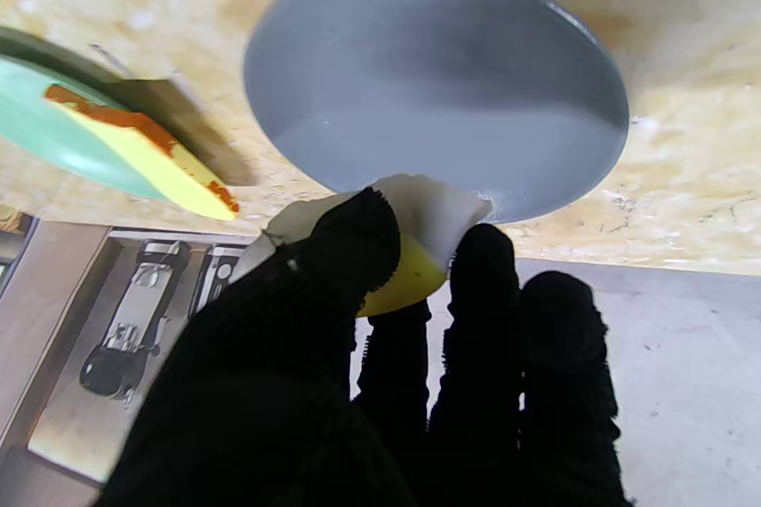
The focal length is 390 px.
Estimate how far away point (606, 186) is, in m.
0.229
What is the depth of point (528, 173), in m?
0.208
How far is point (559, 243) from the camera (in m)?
0.317
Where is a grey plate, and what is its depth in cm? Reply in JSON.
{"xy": [456, 90], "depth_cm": 17.6}
